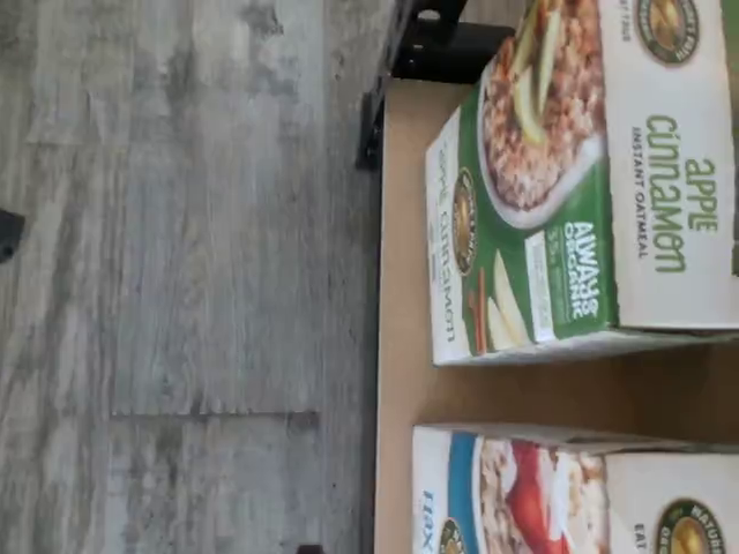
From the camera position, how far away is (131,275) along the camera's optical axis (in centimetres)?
45.9

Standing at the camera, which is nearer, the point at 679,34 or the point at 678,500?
the point at 678,500

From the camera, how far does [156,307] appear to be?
1.499 feet

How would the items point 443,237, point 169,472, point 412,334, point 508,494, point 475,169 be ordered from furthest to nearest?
point 169,472, point 412,334, point 443,237, point 475,169, point 508,494

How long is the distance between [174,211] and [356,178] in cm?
12.6

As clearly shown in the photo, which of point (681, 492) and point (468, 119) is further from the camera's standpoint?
point (468, 119)

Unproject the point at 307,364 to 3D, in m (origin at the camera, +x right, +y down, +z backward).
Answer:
(-0.048, 0.050, -0.464)

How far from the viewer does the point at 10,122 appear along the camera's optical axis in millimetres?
467

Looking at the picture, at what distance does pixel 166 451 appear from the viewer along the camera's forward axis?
1.449ft

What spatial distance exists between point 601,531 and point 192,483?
1.029ft

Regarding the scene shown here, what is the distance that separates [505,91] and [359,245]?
225 millimetres

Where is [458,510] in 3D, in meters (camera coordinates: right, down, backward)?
(0.033, 0.092, -0.292)

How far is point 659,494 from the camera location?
190mm

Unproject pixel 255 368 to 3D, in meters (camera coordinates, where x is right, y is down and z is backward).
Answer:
(-0.082, 0.052, -0.459)

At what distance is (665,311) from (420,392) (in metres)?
0.20

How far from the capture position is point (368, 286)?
0.48 m

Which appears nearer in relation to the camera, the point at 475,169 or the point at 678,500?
the point at 678,500

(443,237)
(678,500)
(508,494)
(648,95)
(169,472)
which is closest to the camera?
(678,500)

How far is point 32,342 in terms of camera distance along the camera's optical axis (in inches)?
17.47

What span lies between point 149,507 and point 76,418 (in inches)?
2.83

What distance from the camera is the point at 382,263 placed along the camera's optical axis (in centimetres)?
40.3

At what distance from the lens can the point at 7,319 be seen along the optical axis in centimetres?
44.4

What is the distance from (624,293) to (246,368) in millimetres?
306
